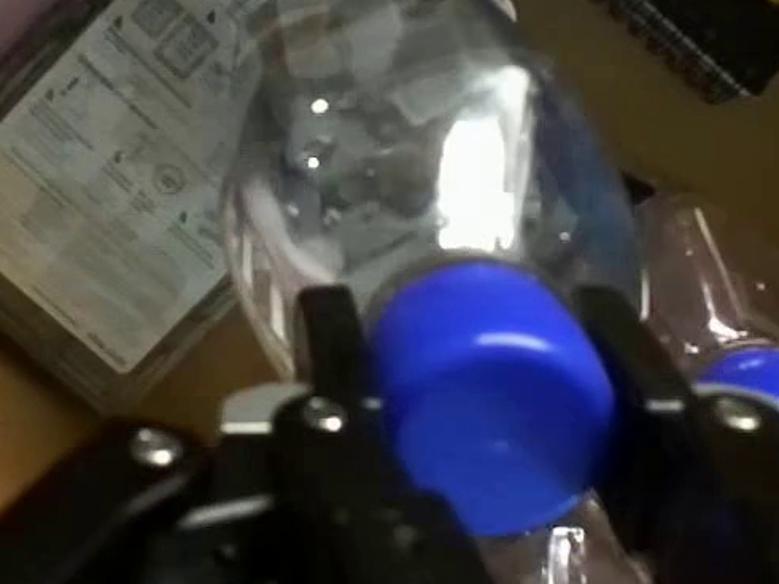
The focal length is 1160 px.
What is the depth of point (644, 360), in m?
0.147
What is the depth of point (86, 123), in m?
0.342
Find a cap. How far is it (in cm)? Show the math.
Position in the image: (496, 389)
Edges: (420, 277), (562, 513)
Size in the image = √((562 - 420)² + (513 - 277)²) = 275 px
True size ≈ 3.5 cm
Depth = focal length × true size / size in the image = 1160 × 3.5 / 275 = 14.8 cm
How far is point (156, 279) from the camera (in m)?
0.358
